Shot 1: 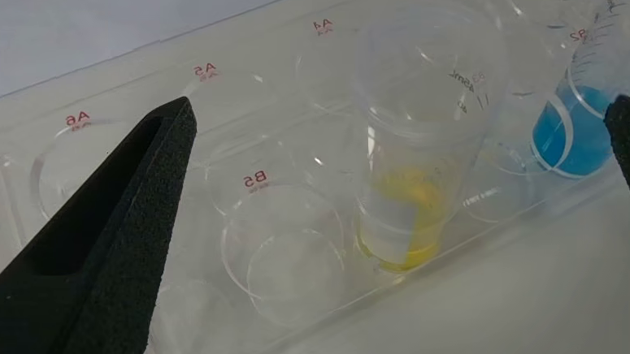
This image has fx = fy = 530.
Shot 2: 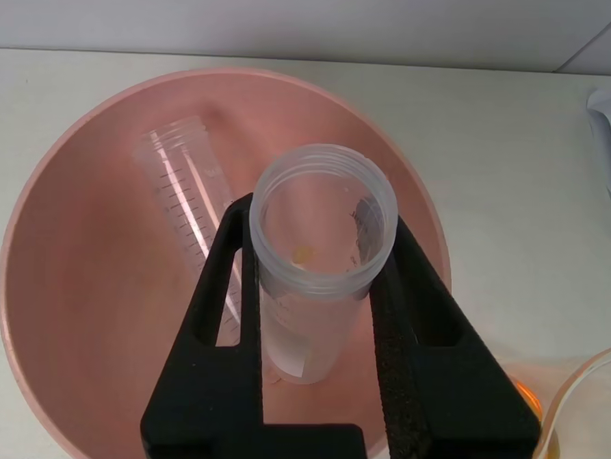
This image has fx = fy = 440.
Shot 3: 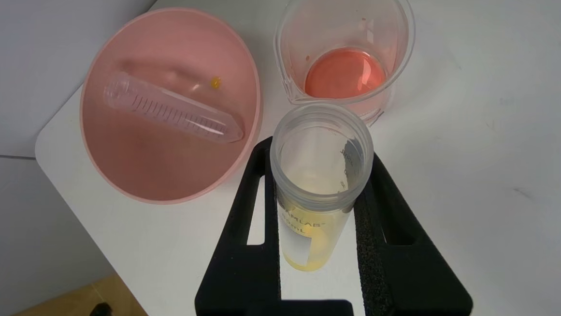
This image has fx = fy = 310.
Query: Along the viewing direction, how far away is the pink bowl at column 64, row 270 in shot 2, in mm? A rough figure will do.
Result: 159 millimetres
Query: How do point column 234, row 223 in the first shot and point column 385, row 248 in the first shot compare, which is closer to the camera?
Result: point column 385, row 248 in the first shot
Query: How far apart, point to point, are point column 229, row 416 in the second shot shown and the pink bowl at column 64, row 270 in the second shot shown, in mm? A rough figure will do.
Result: 123 millimetres
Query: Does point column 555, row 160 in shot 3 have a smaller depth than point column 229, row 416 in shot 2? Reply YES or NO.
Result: NO
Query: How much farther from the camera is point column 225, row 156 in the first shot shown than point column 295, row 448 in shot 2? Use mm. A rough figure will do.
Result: 154 millimetres
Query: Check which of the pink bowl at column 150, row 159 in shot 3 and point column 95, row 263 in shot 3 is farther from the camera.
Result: point column 95, row 263 in shot 3
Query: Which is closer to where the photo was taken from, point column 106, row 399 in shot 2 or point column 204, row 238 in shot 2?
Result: point column 106, row 399 in shot 2
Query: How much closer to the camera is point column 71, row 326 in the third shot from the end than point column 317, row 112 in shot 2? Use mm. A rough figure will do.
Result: 107 millimetres
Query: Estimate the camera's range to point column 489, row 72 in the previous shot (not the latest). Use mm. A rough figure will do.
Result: 287 millimetres
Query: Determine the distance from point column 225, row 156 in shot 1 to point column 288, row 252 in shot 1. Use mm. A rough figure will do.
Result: 47 millimetres
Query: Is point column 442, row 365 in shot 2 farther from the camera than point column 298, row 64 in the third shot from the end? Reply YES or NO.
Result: NO
